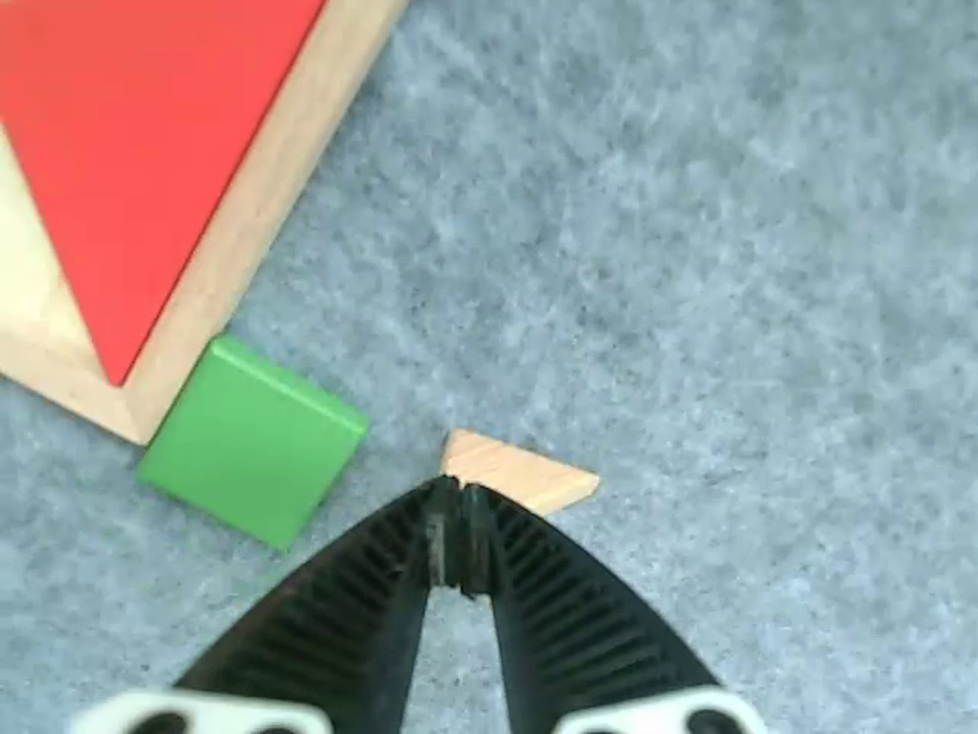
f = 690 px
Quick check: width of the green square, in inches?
1.4 inches
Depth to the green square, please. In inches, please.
5.5 inches
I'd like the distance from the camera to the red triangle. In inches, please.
4.7 inches
